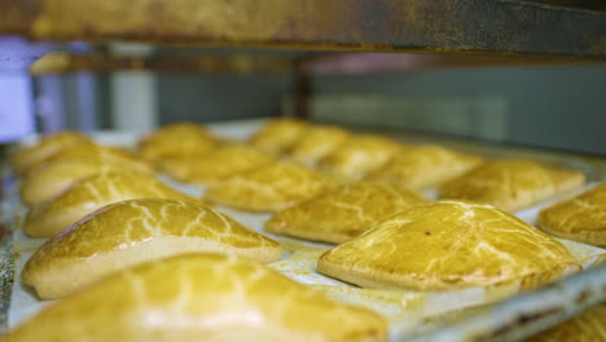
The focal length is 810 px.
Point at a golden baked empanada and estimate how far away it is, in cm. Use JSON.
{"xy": [139, 241], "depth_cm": 42.1}
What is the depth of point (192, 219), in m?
0.438
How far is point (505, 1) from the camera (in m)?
0.390
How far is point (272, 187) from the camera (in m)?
0.571
